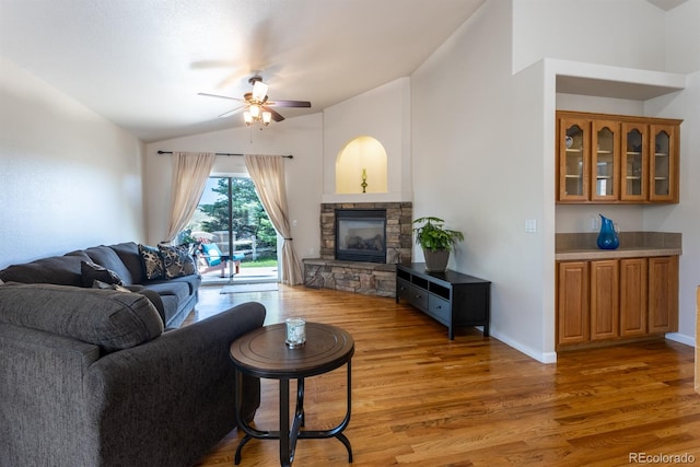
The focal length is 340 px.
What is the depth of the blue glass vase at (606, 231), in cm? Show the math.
Endpoints: (605, 216), (602, 249)
True span ≈ 33.9 cm
Apparent span = sqrt((605 - 602)^2 + (249 - 216)^2) = 33 px
Depth = focal length * true span / apparent span = 340 * 33.9 / 33 = 349.3 cm
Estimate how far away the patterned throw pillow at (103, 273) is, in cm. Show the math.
Endpoints: (81, 279), (121, 280)
True span ≈ 33.3 cm
Apparent span = sqrt((121 - 81)^2 + (280 - 279)^2) = 40 px
Depth = focal length * true span / apparent span = 340 * 33.3 / 40 = 283.0 cm
